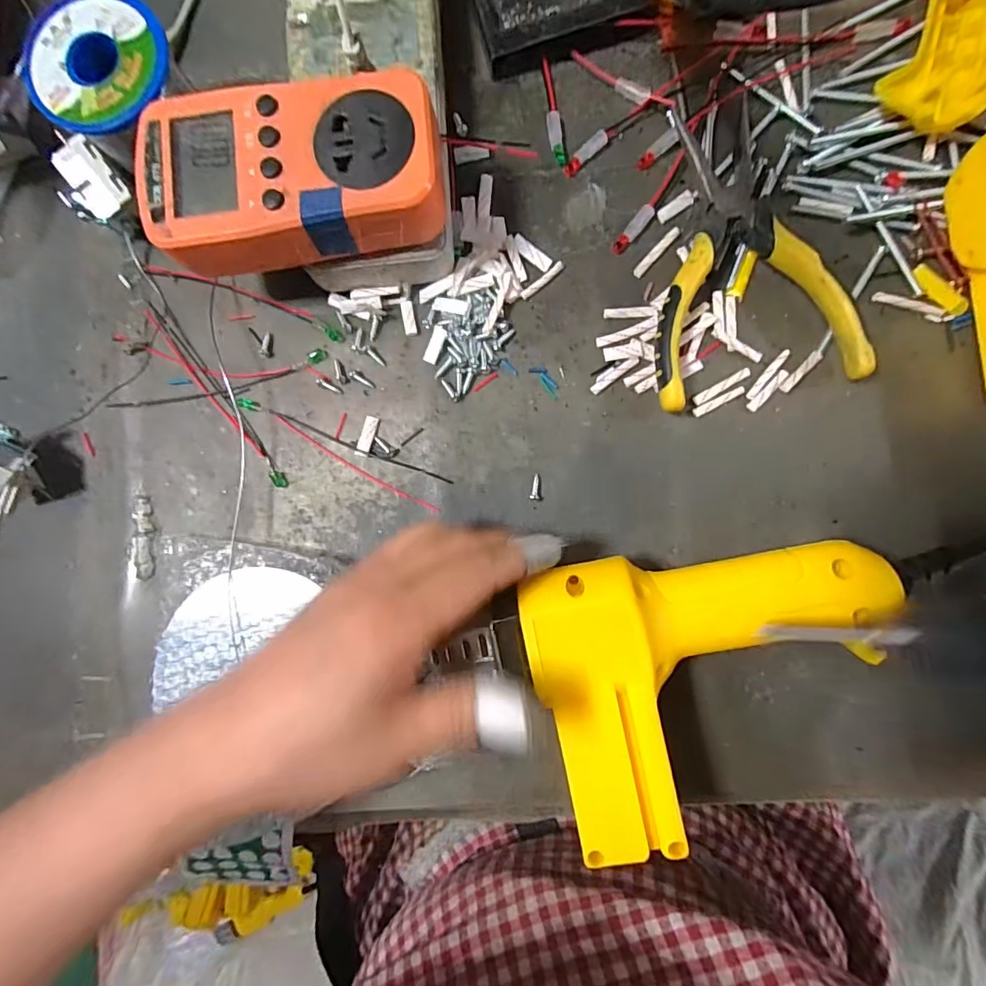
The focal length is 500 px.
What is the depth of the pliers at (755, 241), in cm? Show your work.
Opposite edges: (674, 108), (674, 414)
Real size across the line of sight ~ 15.2 cm
Size in the image = 414 - 108 = 306 px
Distance from the camera = focal length * real size / size in the image = 500 * 15.2 / 306 = 24.8 cm
